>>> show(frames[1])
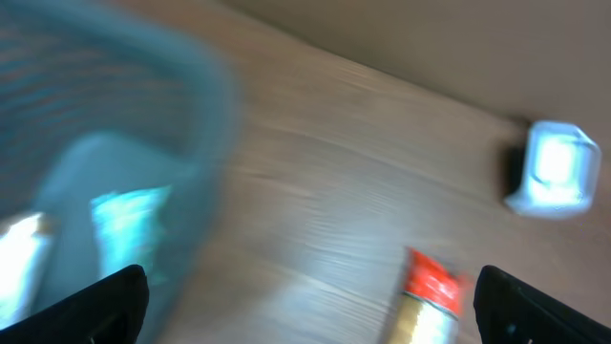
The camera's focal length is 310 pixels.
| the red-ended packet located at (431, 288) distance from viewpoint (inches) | 17.0 |
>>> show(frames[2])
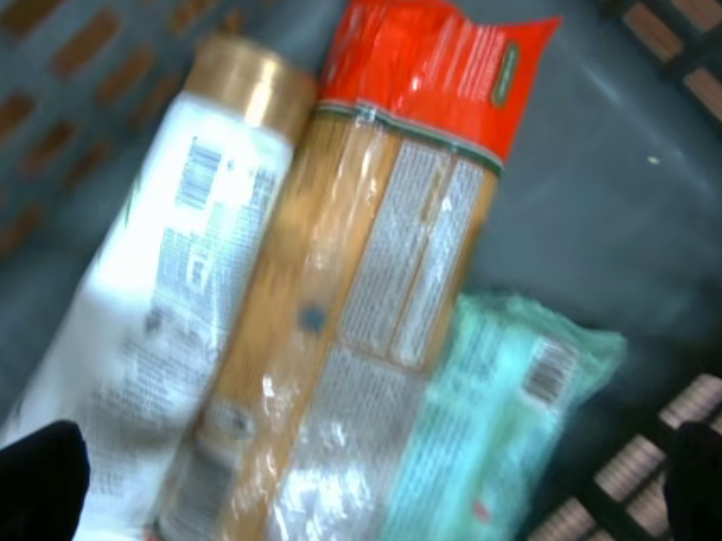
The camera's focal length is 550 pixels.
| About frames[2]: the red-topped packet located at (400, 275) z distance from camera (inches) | 7.7 |
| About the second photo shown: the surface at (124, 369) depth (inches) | 8.0 |
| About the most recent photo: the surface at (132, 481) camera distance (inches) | 8.1 |
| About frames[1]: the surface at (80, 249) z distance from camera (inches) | 16.6 |
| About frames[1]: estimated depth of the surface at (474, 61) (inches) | 18.5 |
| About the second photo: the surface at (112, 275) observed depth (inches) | 8.1 |
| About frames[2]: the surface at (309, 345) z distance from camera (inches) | 7.9 |
